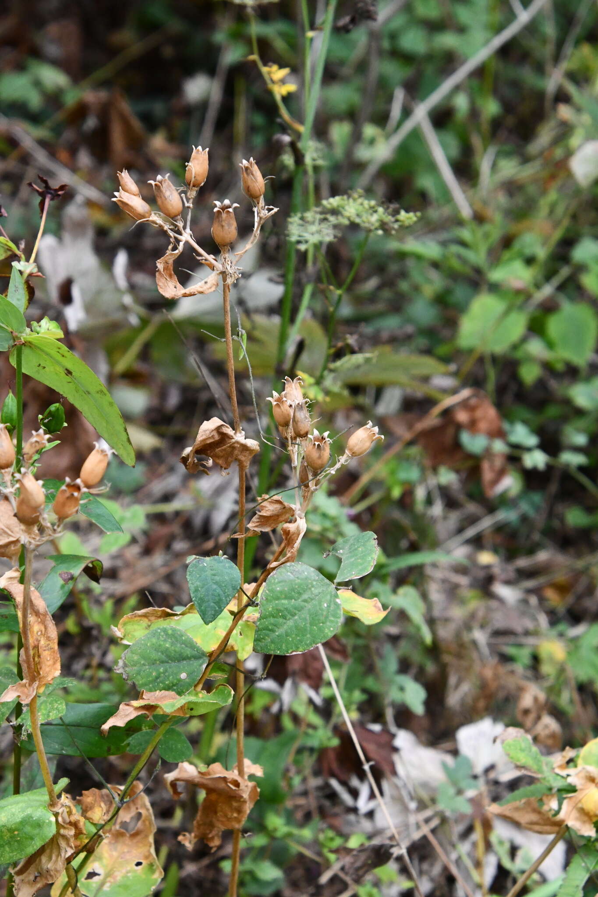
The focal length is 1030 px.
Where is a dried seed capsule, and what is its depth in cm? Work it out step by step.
Location: (30, 499)
Edge pixels: (29, 524), (30, 474)
Span in pixels = √((30 - 29)² + (524 - 474)²) = 50 px
Real span ≈ 1.3 cm
Depth = focal length × real span / span in pixels = 1030 × 1.3 / 50 = 26.8 cm
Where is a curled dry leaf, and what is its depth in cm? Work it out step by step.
Location: (216, 799)
Edge pixels: (178, 839), (250, 761)
Span in pixels = √((250 - 178)² + (839 - 761)²) = 106 px
Real span ≈ 3.3 cm
Depth = focal length × real span / span in pixels = 1030 × 3.3 / 106 = 32.1 cm
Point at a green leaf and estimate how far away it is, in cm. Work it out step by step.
Location: (77, 389)
Edge pixels: (0, 318), (134, 459)
Span in pixels = √((134 - 0)² + (459 - 318)²) = 195 px
Real span ≈ 6.0 cm
Depth = focal length × real span / span in pixels = 1030 × 6.0 / 195 = 31.7 cm
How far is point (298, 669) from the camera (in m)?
0.430
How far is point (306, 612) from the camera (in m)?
0.291
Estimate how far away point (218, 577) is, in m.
0.293
